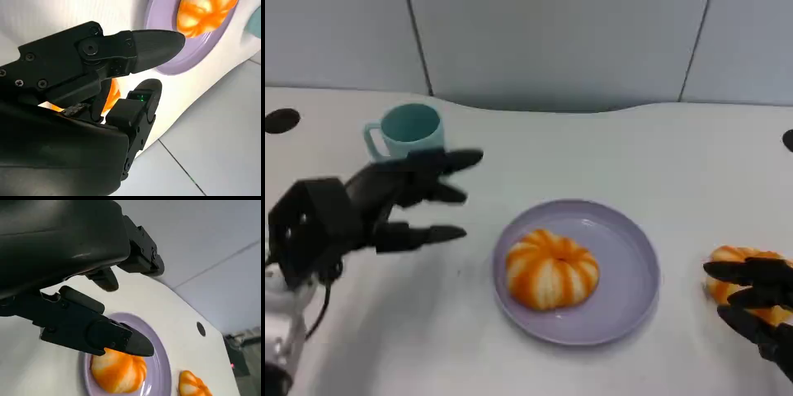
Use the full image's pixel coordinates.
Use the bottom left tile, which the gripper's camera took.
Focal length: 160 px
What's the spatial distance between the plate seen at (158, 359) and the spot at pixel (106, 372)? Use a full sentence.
Taking depth into account, the plate seen at (158, 359) and the spot at pixel (106, 372) are 6.4 inches apart.
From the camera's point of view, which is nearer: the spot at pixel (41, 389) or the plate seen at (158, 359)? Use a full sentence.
Comparing the spot at pixel (41, 389) with the plate seen at (158, 359), the nearer to the camera is the spot at pixel (41, 389).
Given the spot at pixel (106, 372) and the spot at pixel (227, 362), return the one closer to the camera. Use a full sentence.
In the depth comparison of the spot at pixel (106, 372) and the spot at pixel (227, 362), the closer one is the spot at pixel (106, 372).
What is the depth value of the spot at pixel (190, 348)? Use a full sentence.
The spot at pixel (190, 348) is at a depth of 19.7 inches.
